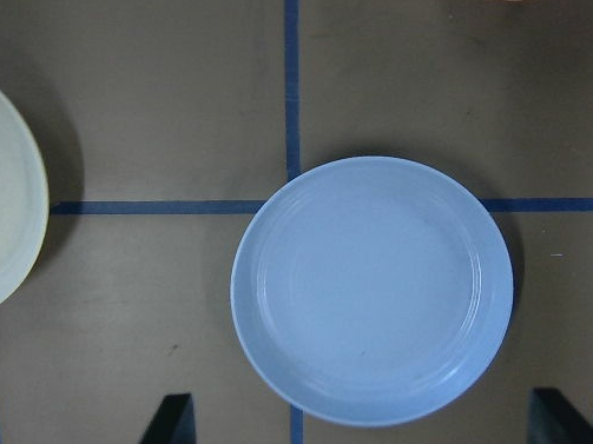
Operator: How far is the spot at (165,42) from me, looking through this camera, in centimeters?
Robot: 38.4 cm
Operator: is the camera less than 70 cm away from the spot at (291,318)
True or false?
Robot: true
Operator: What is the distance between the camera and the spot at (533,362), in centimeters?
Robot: 41.6 cm
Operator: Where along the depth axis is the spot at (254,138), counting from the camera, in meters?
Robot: 0.395 m
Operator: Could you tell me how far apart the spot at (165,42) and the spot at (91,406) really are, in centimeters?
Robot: 28.8 cm
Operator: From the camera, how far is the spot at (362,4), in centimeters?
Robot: 37.1 cm
